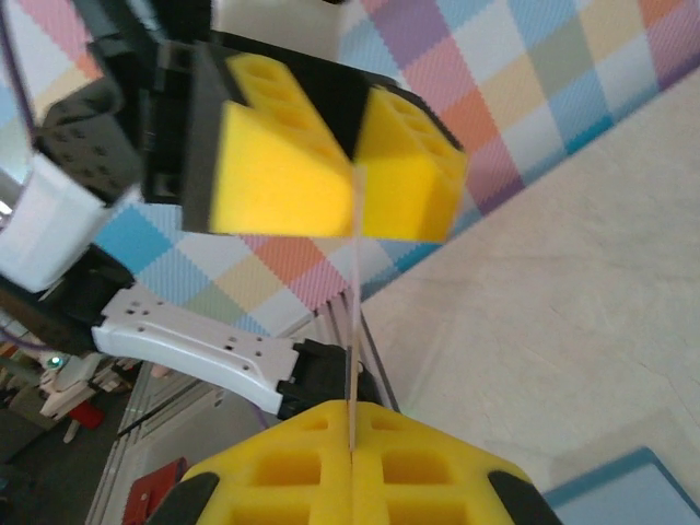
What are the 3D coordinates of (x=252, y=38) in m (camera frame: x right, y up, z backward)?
(-0.034, 0.083, -0.158)

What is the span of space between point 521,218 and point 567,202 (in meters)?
0.064

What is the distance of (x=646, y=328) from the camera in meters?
0.407

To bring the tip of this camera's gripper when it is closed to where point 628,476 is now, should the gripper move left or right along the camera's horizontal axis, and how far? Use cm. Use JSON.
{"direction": "right", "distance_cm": 21.2}

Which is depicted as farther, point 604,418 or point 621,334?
point 621,334

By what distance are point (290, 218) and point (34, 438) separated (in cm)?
375.4

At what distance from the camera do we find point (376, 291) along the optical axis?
795 millimetres

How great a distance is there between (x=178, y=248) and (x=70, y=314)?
0.284 m

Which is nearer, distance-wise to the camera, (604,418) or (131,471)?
(604,418)

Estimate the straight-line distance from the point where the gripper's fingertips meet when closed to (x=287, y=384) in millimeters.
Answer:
333

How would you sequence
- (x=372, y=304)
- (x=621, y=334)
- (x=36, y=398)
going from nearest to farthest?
(x=621, y=334) → (x=372, y=304) → (x=36, y=398)

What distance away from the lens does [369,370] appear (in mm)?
596

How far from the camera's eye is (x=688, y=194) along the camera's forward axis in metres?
0.488

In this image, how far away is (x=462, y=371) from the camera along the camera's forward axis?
0.501 metres

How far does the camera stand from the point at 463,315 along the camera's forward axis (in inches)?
22.18

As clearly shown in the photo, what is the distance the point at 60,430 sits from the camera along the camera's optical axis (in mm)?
3047

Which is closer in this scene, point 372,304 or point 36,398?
point 372,304

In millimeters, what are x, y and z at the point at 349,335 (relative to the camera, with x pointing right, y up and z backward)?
(7, -111, -675)

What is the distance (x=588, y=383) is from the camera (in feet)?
1.323

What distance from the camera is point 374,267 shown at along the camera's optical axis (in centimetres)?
77.2

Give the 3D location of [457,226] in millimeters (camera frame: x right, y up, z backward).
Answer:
(199, 66, -759)

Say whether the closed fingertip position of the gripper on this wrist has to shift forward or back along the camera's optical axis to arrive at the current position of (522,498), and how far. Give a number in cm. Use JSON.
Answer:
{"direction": "back", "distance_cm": 3.7}

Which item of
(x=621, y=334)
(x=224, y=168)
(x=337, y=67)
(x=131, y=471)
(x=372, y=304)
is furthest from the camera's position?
(x=131, y=471)

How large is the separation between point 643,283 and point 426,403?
265 millimetres

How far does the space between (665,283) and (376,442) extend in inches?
18.79

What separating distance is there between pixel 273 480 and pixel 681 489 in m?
0.362

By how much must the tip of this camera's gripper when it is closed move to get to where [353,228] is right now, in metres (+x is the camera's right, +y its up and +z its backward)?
(0.001, 0.044, -0.012)
